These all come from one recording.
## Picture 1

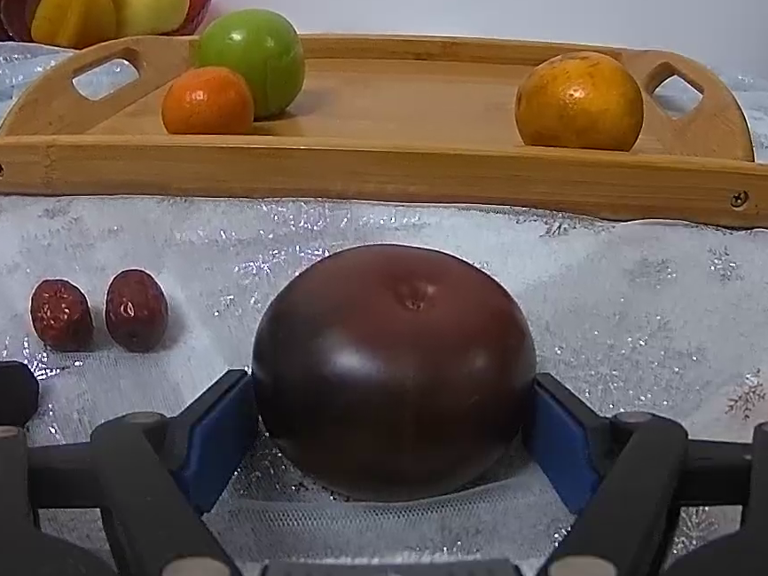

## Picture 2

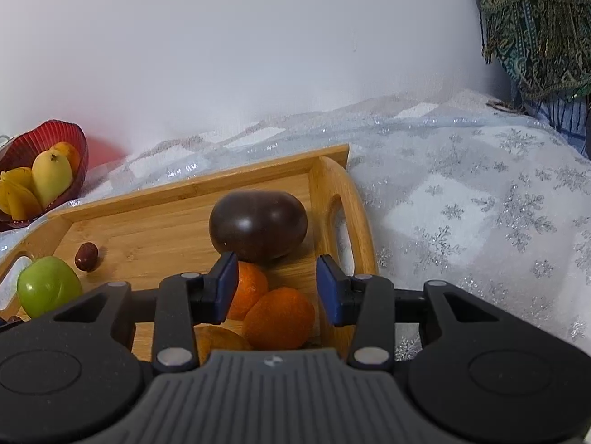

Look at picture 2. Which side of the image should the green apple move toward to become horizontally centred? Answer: Right.
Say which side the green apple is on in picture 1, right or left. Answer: Left.
